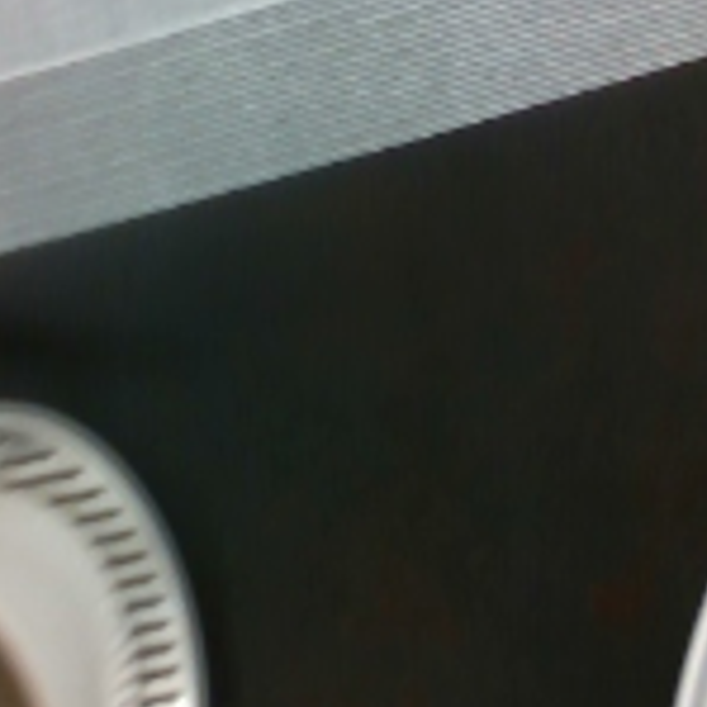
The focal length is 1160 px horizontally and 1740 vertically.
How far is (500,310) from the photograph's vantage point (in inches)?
16.98

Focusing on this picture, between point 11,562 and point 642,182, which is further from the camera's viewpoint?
point 642,182

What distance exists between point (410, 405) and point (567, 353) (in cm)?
5.9

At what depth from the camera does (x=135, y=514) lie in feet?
1.34

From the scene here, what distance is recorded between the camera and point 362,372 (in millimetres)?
432

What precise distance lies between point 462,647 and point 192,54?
0.18 m

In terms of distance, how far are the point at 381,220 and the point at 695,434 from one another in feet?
0.41

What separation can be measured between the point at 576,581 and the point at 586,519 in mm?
16

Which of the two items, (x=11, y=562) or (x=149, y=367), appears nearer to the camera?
(x=11, y=562)

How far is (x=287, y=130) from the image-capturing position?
42.9 centimetres

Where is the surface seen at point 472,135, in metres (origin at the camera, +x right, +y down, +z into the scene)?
(0.043, -0.053, 0.429)

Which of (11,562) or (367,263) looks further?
(367,263)

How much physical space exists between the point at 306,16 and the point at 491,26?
0.07m

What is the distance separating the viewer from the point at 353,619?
435 millimetres

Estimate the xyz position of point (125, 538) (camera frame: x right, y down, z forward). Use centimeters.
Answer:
(-8.0, 4.4, 40.8)

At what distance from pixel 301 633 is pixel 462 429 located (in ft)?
0.26

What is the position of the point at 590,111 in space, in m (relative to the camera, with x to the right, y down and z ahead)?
(0.086, -0.059, 0.429)

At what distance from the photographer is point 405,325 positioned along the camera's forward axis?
431 mm

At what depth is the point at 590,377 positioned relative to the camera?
0.43 meters

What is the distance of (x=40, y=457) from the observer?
0.41m

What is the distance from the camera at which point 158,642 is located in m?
0.41
